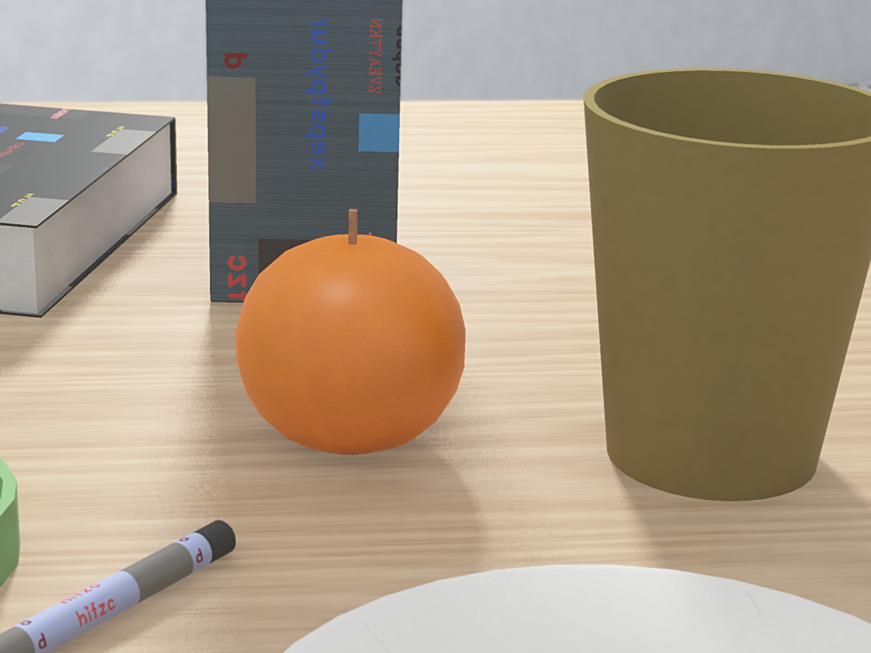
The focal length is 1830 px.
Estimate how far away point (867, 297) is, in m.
0.690
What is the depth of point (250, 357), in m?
0.526
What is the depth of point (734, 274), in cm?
49.2
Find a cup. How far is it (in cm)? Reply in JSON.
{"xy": [725, 270], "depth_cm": 49.1}
